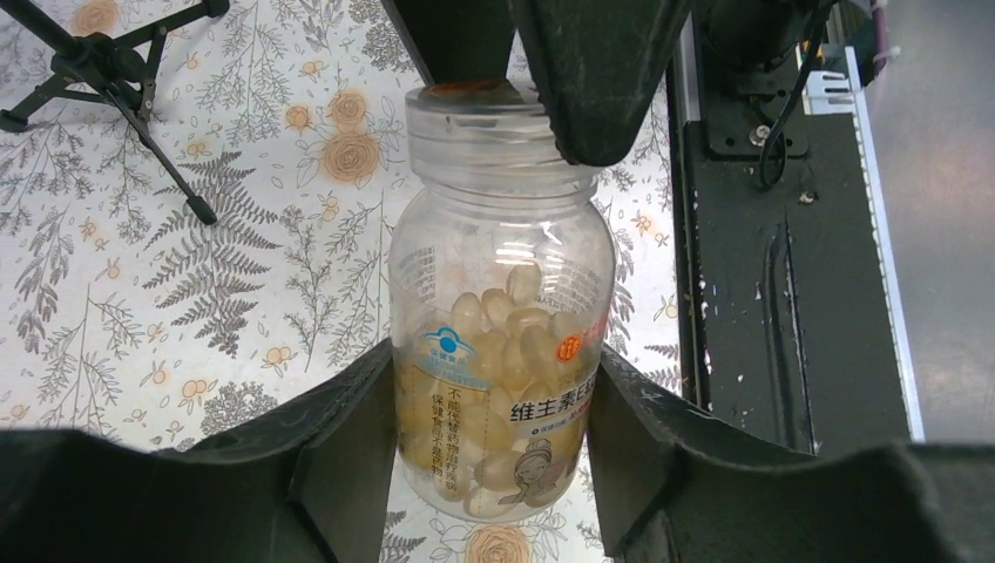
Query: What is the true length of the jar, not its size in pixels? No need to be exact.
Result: 98 mm.
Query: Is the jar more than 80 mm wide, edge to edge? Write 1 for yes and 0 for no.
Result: 0
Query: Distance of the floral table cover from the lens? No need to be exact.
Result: 347 mm.
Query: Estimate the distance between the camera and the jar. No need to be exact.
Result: 94 mm.
